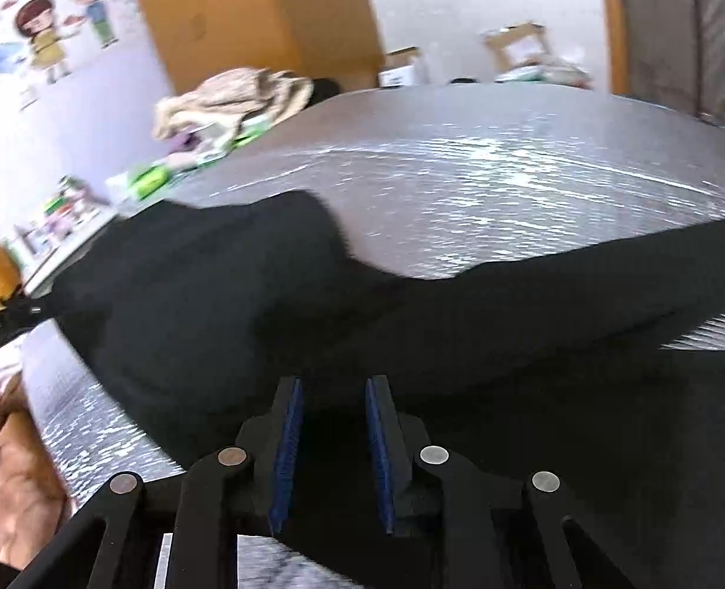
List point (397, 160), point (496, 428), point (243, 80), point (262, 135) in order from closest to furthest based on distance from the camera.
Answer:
point (496, 428)
point (397, 160)
point (262, 135)
point (243, 80)

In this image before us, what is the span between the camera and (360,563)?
0.355 feet

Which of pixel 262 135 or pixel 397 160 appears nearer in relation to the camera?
pixel 397 160

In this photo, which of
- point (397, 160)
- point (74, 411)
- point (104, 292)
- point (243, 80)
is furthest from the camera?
point (243, 80)

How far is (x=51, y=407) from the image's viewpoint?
0.660 ft

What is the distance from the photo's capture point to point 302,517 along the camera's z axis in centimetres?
12.4

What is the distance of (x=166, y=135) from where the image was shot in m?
1.072

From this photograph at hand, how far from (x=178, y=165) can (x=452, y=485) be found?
112.2 centimetres

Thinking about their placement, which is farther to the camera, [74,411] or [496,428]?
[74,411]

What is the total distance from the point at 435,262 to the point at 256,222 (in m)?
0.143

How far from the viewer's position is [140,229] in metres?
0.352

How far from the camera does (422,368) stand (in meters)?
0.155

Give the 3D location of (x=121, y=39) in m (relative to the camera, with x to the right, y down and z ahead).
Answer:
(-1.059, -1.157, 1.064)

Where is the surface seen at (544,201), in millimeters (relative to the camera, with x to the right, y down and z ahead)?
(137, -69, 244)

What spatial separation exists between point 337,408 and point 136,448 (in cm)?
12.4

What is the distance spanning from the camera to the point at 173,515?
5.9 centimetres

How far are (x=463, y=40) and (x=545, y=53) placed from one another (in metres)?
0.382

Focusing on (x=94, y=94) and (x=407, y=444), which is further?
(x=94, y=94)

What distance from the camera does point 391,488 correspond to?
0.227ft

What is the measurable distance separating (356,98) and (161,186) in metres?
0.709

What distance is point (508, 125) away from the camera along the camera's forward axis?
360 mm

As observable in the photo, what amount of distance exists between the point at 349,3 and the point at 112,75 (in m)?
1.068

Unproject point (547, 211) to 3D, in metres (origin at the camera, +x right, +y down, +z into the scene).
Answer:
(0.134, -0.059, 0.234)
